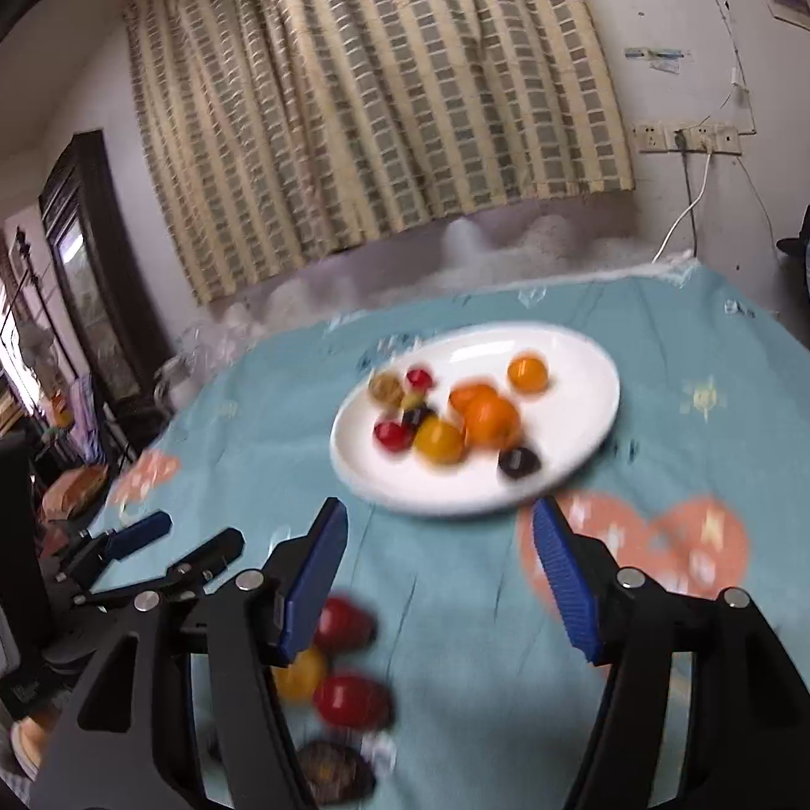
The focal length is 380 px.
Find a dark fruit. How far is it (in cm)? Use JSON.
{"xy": [518, 462], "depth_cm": 25.4}
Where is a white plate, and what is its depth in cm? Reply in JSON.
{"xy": [566, 423], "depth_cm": 30.2}
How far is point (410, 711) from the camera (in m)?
0.154
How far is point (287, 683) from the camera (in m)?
0.156
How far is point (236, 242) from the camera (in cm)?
103.7
